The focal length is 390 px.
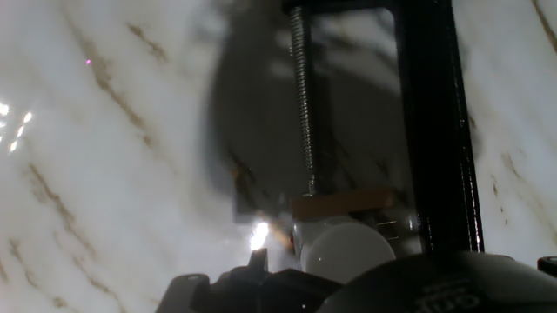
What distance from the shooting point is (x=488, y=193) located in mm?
317

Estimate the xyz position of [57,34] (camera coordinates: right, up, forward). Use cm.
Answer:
(-18.3, 10.0, 31.8)

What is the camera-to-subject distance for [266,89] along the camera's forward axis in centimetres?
31.8

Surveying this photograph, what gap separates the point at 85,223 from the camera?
311 mm

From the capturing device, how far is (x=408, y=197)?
31.6cm

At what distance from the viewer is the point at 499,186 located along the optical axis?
0.317m

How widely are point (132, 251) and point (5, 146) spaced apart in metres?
0.131

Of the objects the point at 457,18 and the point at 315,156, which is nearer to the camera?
the point at 315,156

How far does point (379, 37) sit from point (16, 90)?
296 mm

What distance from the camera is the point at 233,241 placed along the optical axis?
31.2cm

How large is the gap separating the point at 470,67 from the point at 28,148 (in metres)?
0.360

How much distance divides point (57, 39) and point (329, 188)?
0.250 metres

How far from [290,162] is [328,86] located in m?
0.069

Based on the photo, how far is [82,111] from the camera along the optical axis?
31.5cm

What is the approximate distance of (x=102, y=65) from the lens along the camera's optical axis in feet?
1.042

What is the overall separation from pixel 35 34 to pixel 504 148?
0.389 meters

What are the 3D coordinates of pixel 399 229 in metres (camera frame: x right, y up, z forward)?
(0.092, -0.057, 0.314)

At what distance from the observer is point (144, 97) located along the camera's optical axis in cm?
31.7

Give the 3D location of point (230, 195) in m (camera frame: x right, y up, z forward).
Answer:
(-0.043, -0.030, 0.314)
